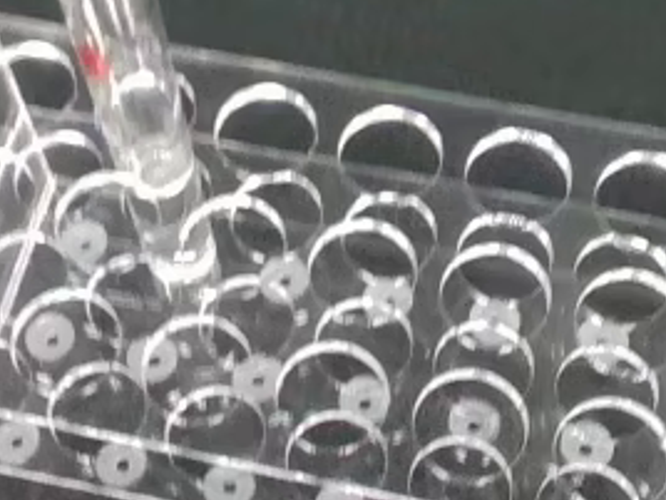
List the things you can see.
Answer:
clear tube, transparent rack with round holes
How far off is the rack at pixel (x=540, y=431) from whoever took this picture?
Answer:
12.8 inches
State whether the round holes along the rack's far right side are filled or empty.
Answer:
empty
Estimate how far from the lens the tube at pixel (x=105, y=11) is.
Answer:
9.6 inches
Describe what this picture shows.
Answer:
A clear tube with a red mark stands in a transparent rack with rows of round holes, against a dark background.
